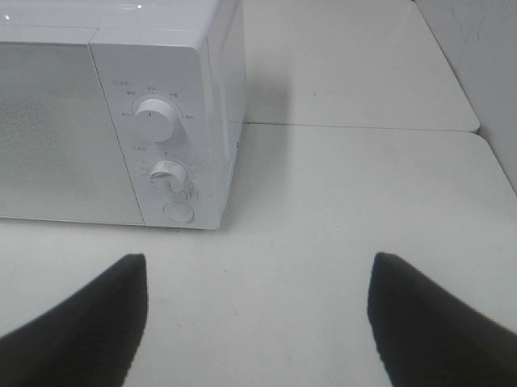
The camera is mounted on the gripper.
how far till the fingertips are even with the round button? 32.7 cm
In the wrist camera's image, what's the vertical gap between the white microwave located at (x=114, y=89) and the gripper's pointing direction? up 1.6 cm
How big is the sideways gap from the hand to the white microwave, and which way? left 12.3 cm
